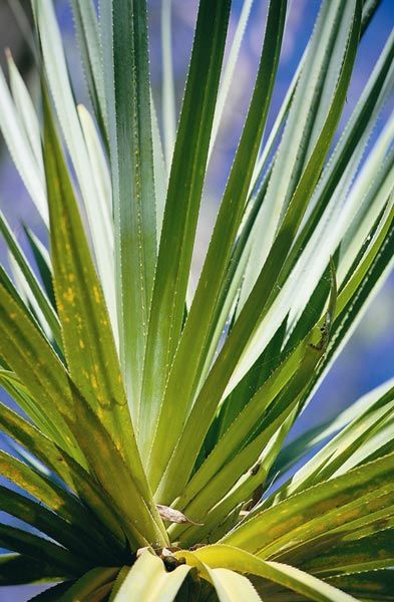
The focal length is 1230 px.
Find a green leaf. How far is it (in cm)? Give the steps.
Location: (26, 111)
Opposite edges: (7, 50), (42, 177)
Apparent size = √((42 - 7)² + (177 - 50)²) = 132 px
Real size ≈ 22.3 cm
Distance from the camera = focal length × real size / apparent size = 1230 × 22.3 / 132 = 207.8 cm
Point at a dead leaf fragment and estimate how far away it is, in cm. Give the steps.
Location: (173, 515)
Opposite edges: (156, 507), (202, 524)
Apparent size = √((202 - 156)² + (524 - 507)²) = 49 px
Real size ≈ 5.8 cm
Distance from the camera = focal length × real size / apparent size = 1230 × 5.8 / 49 = 145.6 cm
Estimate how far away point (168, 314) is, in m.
1.562
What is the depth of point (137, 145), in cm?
159.8
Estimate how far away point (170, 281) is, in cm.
156.0
